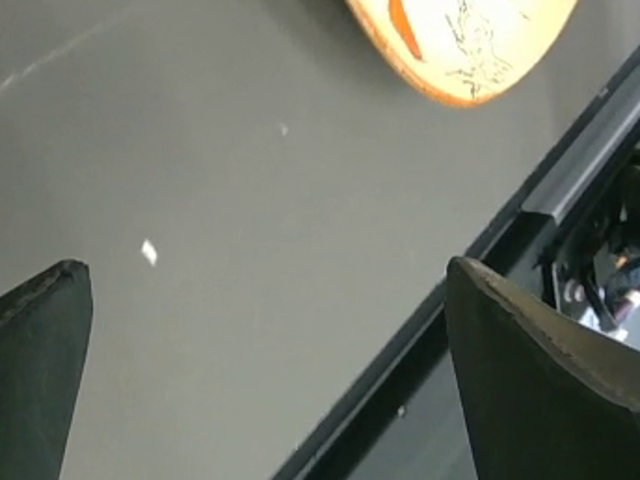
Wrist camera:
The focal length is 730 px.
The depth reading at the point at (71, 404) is 13.5 cm.
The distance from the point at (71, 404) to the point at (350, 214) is 15.9 cm.
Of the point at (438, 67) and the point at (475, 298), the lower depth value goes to the point at (475, 298).
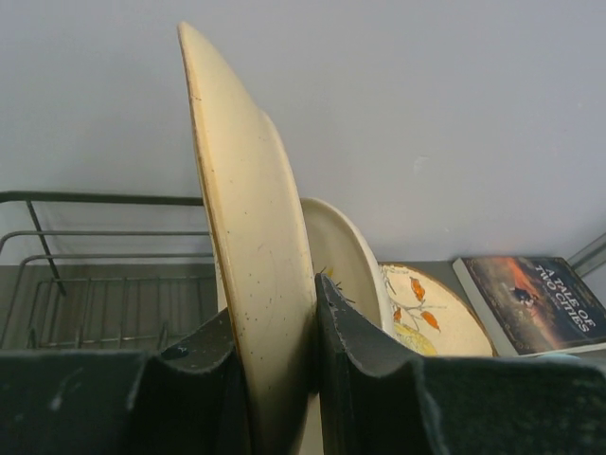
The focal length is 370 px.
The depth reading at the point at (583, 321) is 50.3 cm.
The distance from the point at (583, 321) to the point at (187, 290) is 52.3 cm.
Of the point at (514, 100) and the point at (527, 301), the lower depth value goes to the point at (514, 100).
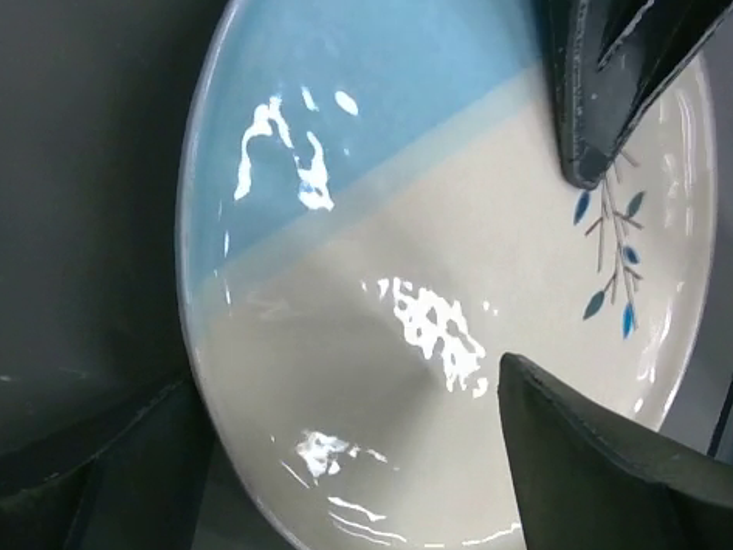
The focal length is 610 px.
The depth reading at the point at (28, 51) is 13.0 cm.
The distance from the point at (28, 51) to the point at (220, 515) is 11.6 cm.
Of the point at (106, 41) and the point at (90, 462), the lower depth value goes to the point at (90, 462).
